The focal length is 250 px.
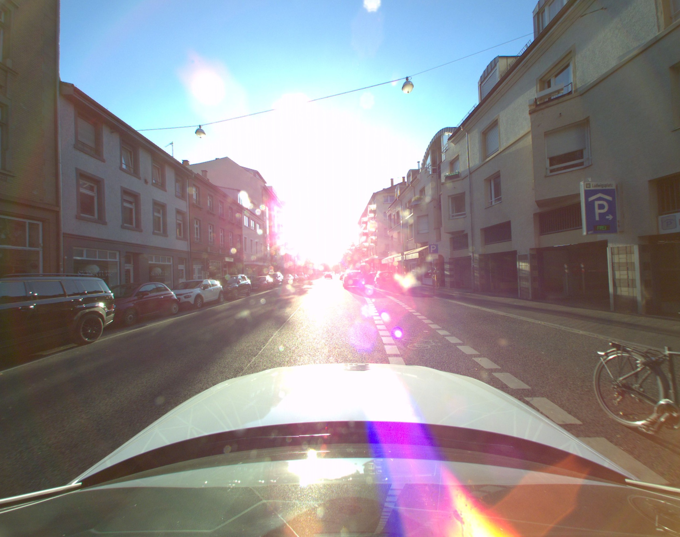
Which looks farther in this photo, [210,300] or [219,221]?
[219,221]

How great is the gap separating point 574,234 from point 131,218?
2145 cm

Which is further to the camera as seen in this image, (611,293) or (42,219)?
(42,219)

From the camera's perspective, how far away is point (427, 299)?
13458 millimetres

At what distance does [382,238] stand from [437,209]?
26.7m

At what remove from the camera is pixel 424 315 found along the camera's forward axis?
8568 mm

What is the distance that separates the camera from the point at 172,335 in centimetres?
682

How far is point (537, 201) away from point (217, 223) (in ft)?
82.8

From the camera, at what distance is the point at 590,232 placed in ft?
25.5

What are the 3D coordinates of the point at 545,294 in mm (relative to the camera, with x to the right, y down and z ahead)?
(9195, 1237, 11631)

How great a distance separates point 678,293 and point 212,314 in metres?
19.1

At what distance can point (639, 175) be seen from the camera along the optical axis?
731 cm

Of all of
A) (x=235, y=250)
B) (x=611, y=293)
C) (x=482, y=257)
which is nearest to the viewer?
(x=611, y=293)

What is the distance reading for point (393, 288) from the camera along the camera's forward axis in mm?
22823

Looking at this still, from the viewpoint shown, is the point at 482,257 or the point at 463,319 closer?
the point at 463,319

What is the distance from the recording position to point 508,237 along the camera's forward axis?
13119 millimetres

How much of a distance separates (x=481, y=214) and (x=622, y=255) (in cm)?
766

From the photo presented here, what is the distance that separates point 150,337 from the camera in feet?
22.2

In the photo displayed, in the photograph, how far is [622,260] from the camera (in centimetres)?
776

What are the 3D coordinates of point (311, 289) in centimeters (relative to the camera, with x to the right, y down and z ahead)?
(-296, 199, 2252)

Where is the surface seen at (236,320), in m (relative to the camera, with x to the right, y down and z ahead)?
(-3.69, 1.80, 8.68)

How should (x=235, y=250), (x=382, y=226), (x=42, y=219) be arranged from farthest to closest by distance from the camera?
(x=382, y=226) → (x=235, y=250) → (x=42, y=219)

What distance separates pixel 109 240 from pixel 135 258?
240 centimetres
